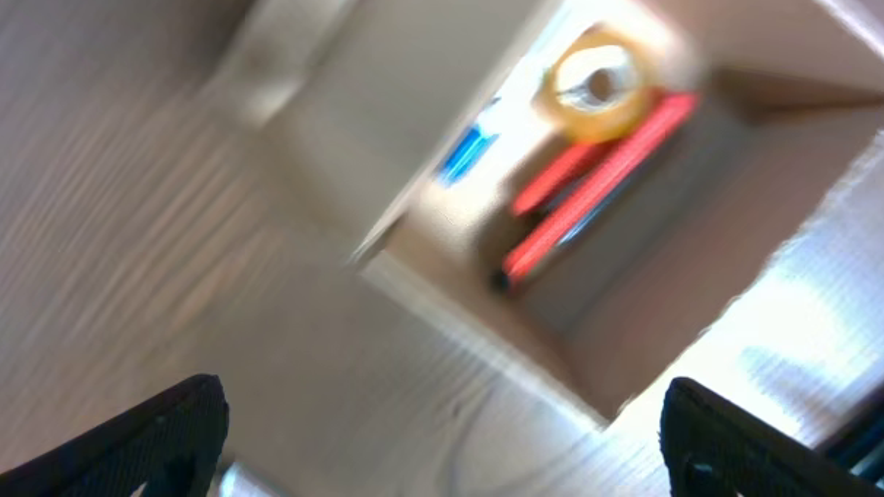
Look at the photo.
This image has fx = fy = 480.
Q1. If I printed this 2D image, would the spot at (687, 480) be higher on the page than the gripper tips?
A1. No.

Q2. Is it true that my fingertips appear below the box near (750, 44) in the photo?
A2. Yes.

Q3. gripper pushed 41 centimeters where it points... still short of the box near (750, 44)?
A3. No.

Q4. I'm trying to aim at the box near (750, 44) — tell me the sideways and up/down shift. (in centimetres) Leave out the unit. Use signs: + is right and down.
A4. (15.4, -5.5)

